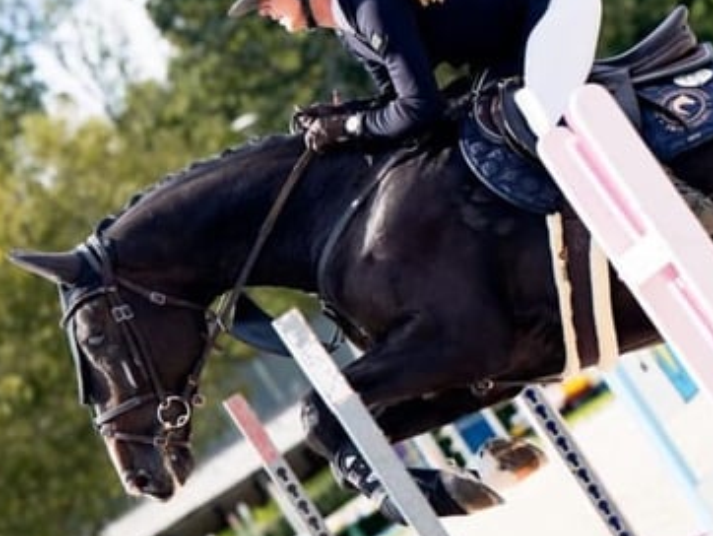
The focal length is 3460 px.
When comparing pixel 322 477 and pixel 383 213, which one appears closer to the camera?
pixel 383 213

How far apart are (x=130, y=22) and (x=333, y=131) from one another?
140 ft

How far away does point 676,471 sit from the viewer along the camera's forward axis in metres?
10.7

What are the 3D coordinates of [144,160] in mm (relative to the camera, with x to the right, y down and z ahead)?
(-2540, -1288, 41528)

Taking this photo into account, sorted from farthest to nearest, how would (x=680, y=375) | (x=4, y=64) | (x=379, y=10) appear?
(x=4, y=64) → (x=680, y=375) → (x=379, y=10)

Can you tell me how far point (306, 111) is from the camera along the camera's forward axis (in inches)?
285

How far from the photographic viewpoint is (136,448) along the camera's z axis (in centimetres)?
749

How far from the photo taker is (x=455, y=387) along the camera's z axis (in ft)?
22.7

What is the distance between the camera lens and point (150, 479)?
7.47m

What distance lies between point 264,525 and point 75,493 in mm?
2866

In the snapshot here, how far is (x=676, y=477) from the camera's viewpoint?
10724 millimetres

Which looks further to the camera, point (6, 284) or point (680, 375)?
point (6, 284)

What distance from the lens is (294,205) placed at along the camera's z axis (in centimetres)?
732

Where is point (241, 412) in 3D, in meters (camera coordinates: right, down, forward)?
(-0.25, 0.31, 7.40)

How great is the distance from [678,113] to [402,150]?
24.2 inches

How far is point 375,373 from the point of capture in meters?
6.70

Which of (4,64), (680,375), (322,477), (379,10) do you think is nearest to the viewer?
(379,10)

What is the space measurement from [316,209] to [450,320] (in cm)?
62

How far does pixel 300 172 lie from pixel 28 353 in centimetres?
2907

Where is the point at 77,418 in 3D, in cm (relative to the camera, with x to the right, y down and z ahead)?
(-293, 159, 3640)

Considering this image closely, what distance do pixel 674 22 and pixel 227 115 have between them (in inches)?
1666

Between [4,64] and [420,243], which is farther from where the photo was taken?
[4,64]

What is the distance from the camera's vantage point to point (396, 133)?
22.3 feet
